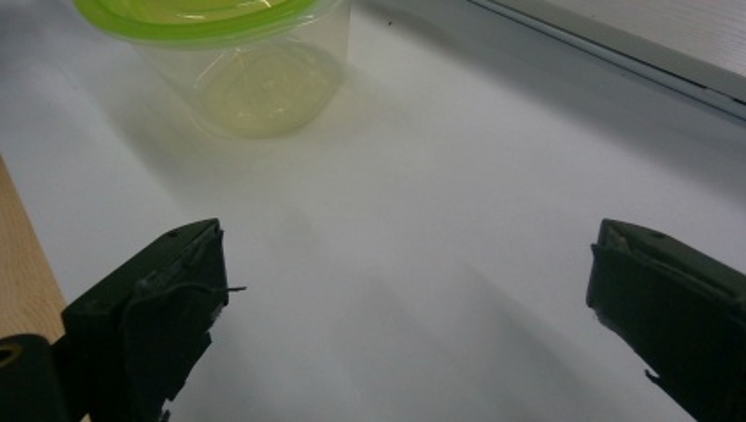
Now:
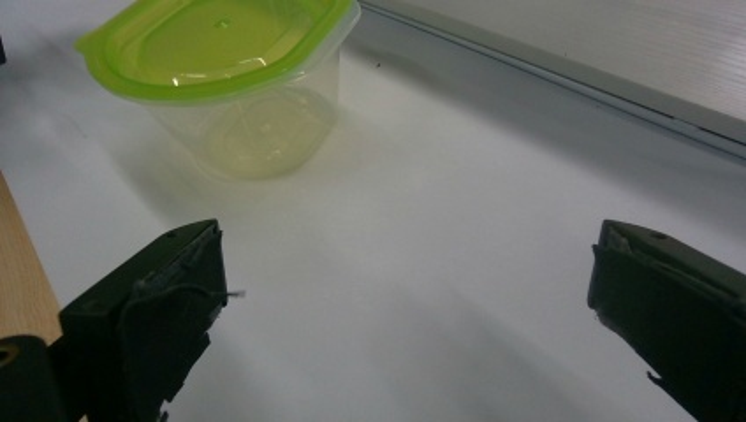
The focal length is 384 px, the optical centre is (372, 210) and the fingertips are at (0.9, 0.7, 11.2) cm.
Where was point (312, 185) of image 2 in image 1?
[316, 147]
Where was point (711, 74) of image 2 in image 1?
out of view
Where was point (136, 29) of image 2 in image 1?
out of view
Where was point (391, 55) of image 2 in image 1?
[404, 13]
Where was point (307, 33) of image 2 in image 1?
out of view
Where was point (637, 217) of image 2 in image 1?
[654, 189]
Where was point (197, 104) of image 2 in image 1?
[193, 47]
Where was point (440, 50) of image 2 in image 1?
[457, 9]
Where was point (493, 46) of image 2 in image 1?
[514, 7]
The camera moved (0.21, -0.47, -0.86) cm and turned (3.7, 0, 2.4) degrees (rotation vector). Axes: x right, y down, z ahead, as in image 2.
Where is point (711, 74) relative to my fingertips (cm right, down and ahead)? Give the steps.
In image 1: out of view, so can't triangulate
Depth: about 17.2 cm
Right of the camera: about 15.3 cm
Down from the camera: about -6.2 cm
From the fingertips = (right, down, depth) - fingertips = (15.3, -6.2, 17.2) - (0.9, 0.7, 11.2) = (14.4, -6.9, 6.0) cm
Is that point where the fingertips would close? no
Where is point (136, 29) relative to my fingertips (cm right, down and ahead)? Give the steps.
In image 1: out of view, so can't triangulate
Depth: about 16.0 cm
Right of the camera: about -10.0 cm
Down from the camera: about -7.7 cm
From the fingertips = (right, down, depth) - fingertips = (-10.0, -7.7, 16.0) - (0.9, 0.7, 11.2) = (-10.9, -8.4, 4.8) cm
Is that point where the fingertips would close? no
